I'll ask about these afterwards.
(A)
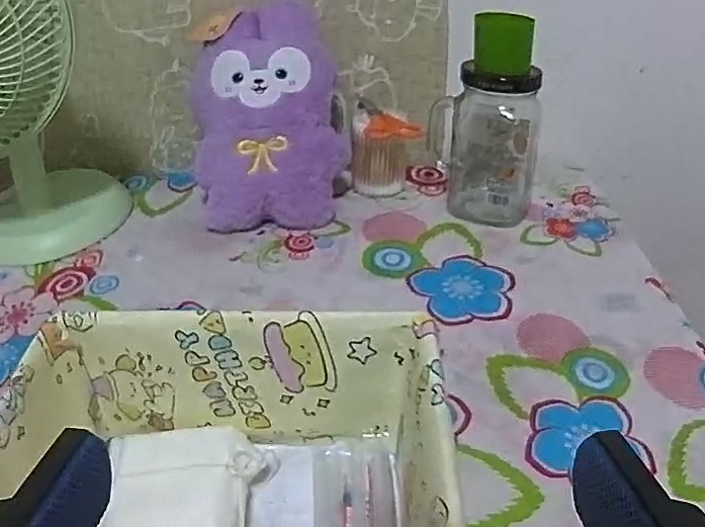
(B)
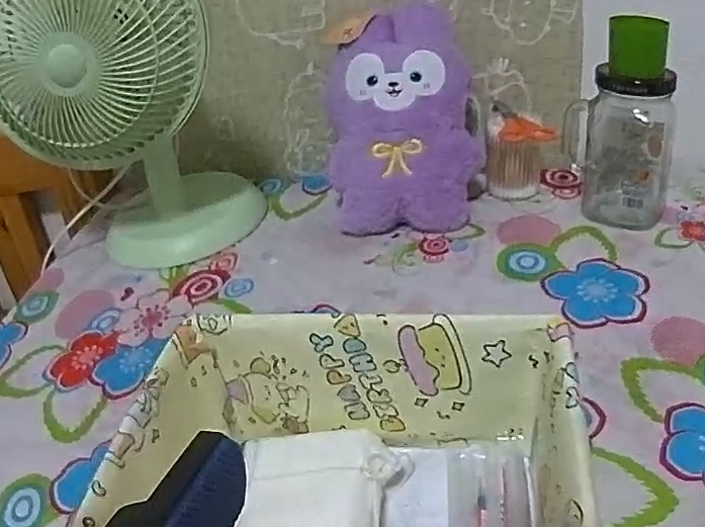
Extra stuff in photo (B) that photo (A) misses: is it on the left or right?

Left.

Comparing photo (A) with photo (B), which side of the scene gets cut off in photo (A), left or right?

Left.

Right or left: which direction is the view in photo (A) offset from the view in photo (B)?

Right.

